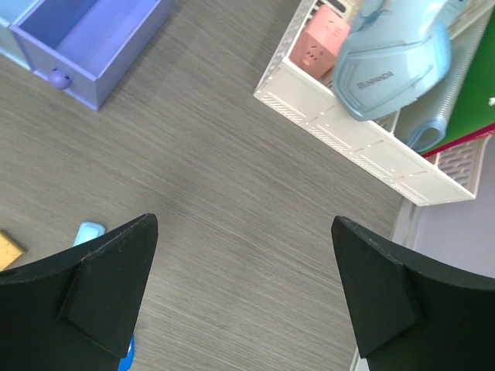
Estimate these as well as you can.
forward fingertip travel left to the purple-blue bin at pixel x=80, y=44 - 255 millimeters
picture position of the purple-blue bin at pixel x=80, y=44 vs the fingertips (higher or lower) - higher
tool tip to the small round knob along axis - 178 millimeters
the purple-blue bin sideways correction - 188 millimeters left
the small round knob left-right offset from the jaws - 180 millimeters left
